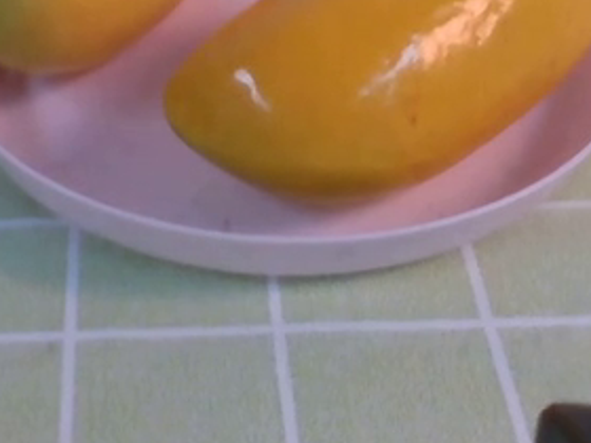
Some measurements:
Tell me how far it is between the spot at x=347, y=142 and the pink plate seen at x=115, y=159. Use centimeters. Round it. 7 cm
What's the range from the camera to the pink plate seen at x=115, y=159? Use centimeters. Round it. 33 cm
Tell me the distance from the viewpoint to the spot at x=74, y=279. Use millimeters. 302 mm
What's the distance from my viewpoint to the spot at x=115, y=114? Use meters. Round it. 0.35 m
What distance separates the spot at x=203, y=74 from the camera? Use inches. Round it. 12 in
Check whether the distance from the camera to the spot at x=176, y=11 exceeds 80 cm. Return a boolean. false
